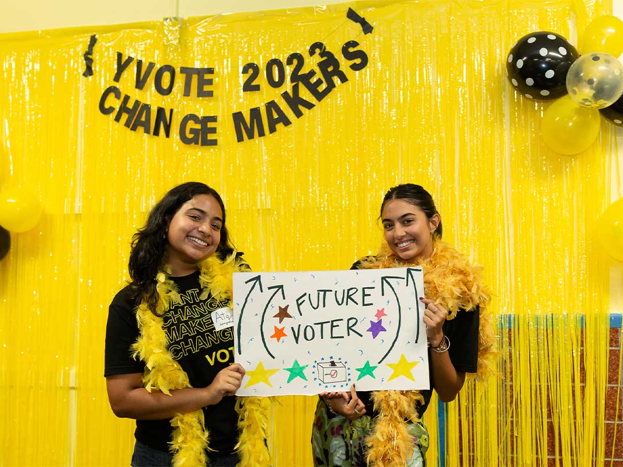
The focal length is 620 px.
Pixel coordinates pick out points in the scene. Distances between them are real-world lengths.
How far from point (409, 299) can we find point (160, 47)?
2442mm

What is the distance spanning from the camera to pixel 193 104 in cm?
358

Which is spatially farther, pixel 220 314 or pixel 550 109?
pixel 550 109

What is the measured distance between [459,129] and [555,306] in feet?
3.42

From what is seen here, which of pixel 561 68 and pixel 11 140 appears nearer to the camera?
pixel 561 68

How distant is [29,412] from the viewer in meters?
3.57

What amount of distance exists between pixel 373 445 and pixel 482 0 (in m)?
2.49

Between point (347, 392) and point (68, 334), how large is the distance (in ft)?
7.31

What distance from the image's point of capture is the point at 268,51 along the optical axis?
11.6ft

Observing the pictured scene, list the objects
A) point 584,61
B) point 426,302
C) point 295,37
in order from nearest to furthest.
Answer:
point 426,302 < point 584,61 < point 295,37

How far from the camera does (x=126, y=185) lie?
142 inches

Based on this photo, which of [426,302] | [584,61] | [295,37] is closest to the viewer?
[426,302]

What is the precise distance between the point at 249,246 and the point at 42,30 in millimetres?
1852

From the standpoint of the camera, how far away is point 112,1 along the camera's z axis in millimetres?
3766

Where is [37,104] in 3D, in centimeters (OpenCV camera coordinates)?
(-164, -77, 373)

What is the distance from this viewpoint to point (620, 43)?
2.98 meters

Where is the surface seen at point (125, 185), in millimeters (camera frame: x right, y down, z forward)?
(-1072, -275, 3599)

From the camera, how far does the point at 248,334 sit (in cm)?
193

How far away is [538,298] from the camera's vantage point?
3.16 metres

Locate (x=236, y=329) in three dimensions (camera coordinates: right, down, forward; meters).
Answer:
(-0.23, 0.30, 1.92)

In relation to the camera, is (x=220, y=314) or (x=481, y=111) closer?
(x=220, y=314)

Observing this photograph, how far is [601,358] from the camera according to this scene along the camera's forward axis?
10.1 ft

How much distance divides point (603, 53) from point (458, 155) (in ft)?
2.75
